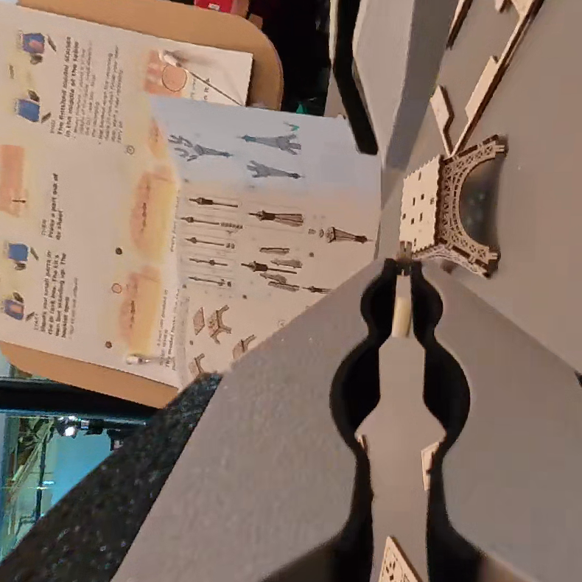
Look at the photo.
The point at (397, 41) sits 12 cm from the camera.
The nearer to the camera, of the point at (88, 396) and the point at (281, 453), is the point at (281, 453).
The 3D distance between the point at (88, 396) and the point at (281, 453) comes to 88 cm.
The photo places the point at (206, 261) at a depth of 50 cm.
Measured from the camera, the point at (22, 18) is 55 cm away.
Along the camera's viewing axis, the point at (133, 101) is 53 cm out.
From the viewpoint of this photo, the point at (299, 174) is 45 cm away.
